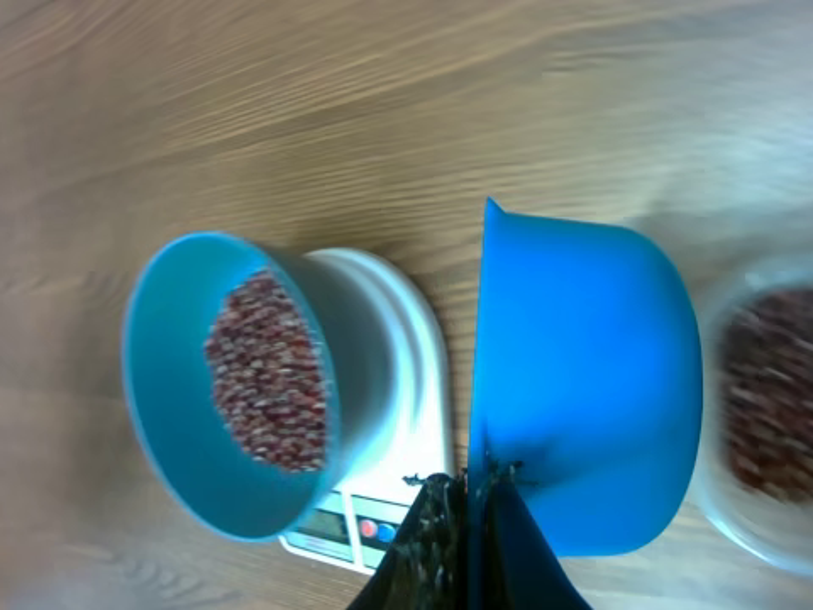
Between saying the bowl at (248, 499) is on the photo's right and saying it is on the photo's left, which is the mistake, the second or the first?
The first.
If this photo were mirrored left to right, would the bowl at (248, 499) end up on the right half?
Yes.
